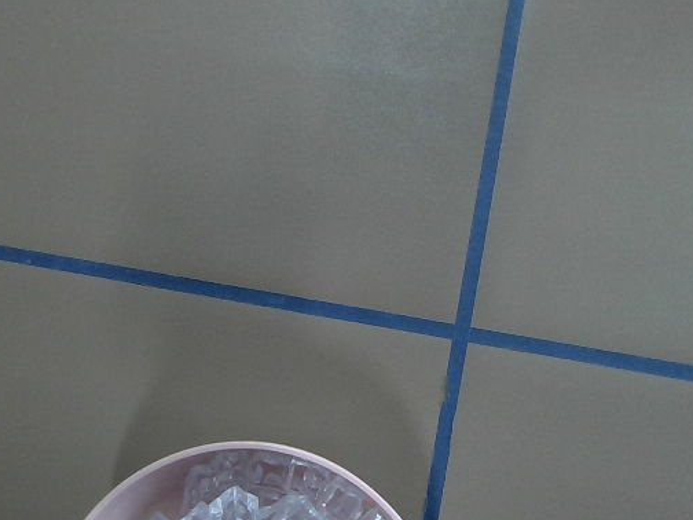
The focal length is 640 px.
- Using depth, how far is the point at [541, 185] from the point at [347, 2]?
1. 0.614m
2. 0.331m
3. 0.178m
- 3
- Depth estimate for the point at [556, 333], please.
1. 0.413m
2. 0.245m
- 1
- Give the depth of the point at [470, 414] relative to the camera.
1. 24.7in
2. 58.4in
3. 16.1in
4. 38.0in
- 3
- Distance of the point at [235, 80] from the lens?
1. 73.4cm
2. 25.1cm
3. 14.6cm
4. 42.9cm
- 4
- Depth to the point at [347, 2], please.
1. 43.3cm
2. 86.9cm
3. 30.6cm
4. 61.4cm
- 1
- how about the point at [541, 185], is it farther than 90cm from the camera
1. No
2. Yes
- 1
